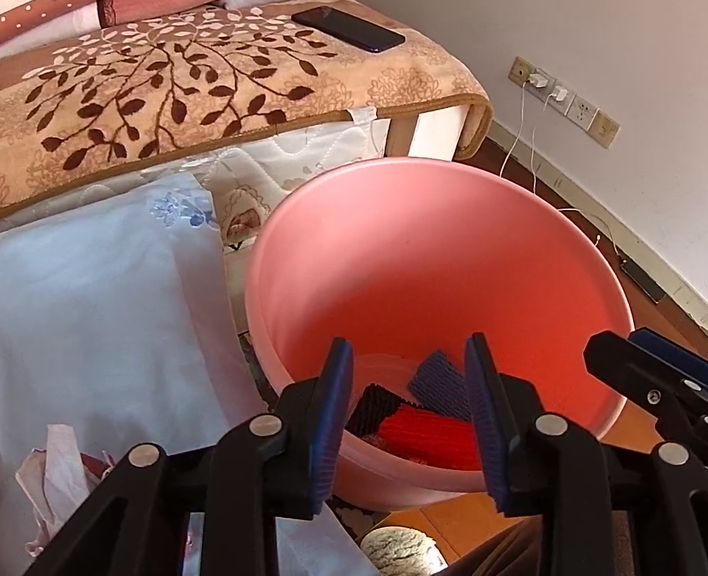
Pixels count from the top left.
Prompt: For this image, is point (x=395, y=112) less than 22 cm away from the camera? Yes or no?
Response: no

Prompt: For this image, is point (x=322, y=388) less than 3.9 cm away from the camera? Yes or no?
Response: no

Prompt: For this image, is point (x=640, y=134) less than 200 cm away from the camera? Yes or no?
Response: yes

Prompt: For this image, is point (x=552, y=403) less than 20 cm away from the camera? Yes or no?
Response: no

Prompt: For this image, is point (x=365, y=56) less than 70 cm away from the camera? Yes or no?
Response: yes

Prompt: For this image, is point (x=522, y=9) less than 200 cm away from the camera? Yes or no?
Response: yes

